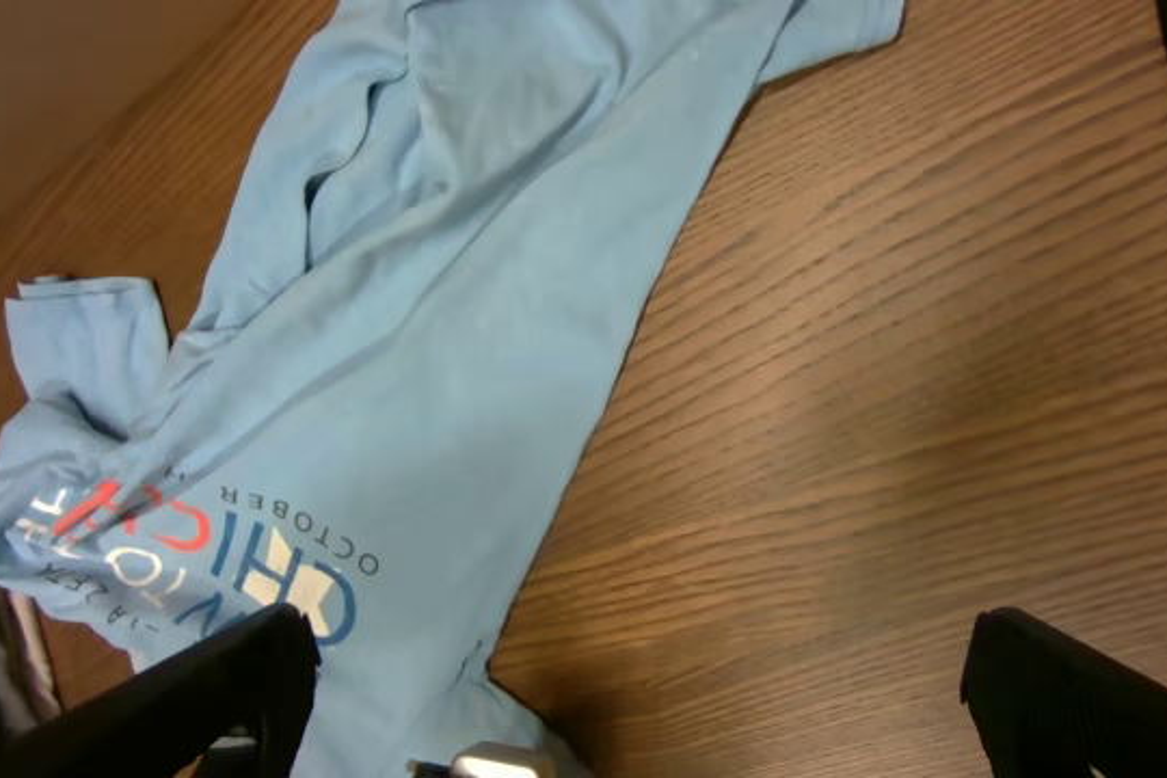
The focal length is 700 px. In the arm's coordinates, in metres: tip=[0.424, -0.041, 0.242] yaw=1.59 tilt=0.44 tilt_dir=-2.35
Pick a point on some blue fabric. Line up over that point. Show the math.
Blue fabric: pixel (312, 461)
Where the gripper would land: (810, 401)
Gap right in the picture ≈ -0.303 m
Gap up in the picture ≈ -0.053 m
Picture right, in the arm's axes = (cos(yaw), sin(yaw)) = (cos(1.59), sin(1.59)) = (-0.019, 1.000)
Picture up, in the arm's axes = (-sin(yaw), cos(yaw)) = (-1.000, -0.019)
Move = gap right · picture right + gap up · picture up = -0.303 · (-0.019, 1.000) + (-0.053) · (-1.000, -0.019) = (0.059, -0.302) m
Target = tip + move = (0.424, -0.041) + (0.059, -0.302) = (0.483, -0.343) m
Distance to move = √(0.059² + (-0.302)²) = 0.308 m
Lined up before moving (within 0.02 m)? 0.308 ≥ 0.02, so no
